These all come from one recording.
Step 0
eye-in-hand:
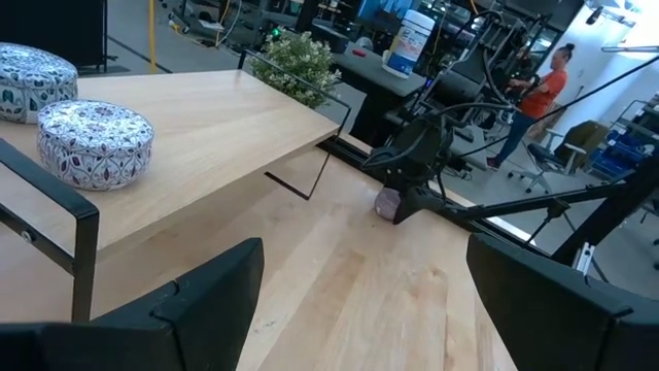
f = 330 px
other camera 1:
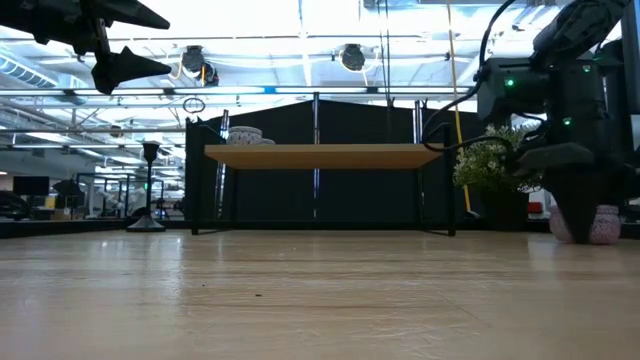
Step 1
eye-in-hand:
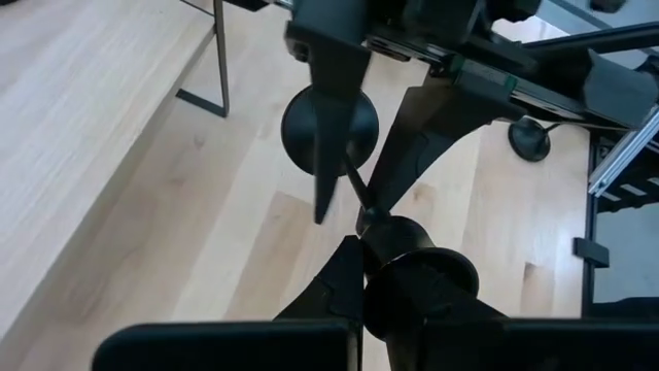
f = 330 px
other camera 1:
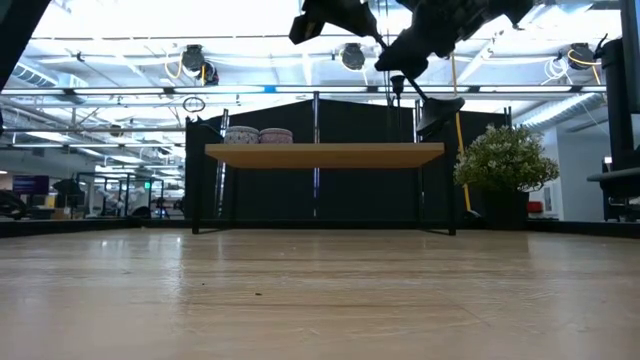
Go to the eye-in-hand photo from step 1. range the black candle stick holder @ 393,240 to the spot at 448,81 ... 7.1 centimeters
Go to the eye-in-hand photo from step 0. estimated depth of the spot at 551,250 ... 77.1 centimeters
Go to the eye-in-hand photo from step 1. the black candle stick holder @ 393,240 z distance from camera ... 9.5 centimeters
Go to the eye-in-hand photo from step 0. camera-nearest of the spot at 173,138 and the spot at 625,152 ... The spot at 173,138
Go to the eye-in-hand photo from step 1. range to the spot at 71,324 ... 29.3 centimeters
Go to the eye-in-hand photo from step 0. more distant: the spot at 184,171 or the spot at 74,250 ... The spot at 184,171
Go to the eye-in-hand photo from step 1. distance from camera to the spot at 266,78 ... 40.9 centimeters
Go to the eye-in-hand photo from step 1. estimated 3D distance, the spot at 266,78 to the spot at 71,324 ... 31.8 centimeters
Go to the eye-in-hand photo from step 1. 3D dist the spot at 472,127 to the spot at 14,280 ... 23.8 centimeters
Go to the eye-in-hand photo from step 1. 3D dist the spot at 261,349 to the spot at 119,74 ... 24.4 centimeters
